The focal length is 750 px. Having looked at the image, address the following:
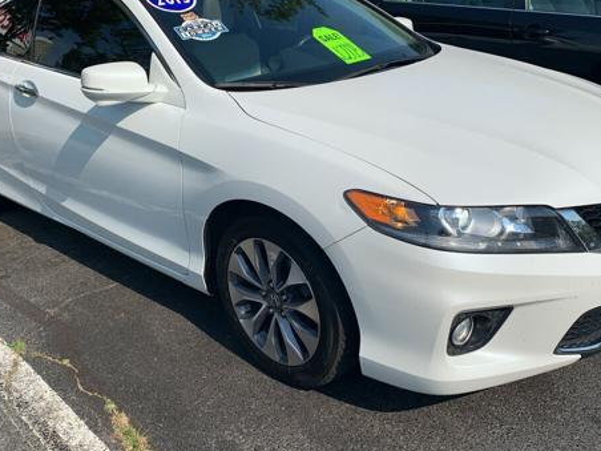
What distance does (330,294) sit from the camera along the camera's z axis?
8.50ft

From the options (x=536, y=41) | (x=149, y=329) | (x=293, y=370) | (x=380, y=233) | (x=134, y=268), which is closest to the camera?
(x=380, y=233)

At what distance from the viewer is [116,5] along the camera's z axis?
3.49 meters

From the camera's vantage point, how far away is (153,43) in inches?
127

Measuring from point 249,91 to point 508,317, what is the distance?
136 centimetres

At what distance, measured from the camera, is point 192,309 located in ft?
11.9

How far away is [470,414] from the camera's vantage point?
9.22 feet

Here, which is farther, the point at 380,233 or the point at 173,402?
the point at 173,402

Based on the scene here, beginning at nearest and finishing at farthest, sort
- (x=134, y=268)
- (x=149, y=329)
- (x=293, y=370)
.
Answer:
1. (x=293, y=370)
2. (x=149, y=329)
3. (x=134, y=268)

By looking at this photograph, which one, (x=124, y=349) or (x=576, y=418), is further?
(x=124, y=349)

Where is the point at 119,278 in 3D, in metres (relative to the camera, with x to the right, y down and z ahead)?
(-0.97, 0.28, 3.97)

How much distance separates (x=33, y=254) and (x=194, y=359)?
1.61m

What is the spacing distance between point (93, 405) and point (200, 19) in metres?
1.74

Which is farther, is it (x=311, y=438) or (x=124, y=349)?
(x=124, y=349)

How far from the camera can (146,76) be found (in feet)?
10.3

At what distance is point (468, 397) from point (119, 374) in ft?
4.66

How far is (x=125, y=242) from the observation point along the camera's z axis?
11.4 feet

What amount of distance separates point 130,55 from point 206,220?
932 millimetres

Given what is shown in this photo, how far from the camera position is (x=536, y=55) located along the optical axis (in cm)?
542

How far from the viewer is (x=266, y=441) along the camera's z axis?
2.69 metres

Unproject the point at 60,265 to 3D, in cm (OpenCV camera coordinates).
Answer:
(-135, 22, 416)

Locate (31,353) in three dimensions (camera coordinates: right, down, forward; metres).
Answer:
(-1.19, 0.56, 3.29)

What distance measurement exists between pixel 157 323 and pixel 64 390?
60 centimetres
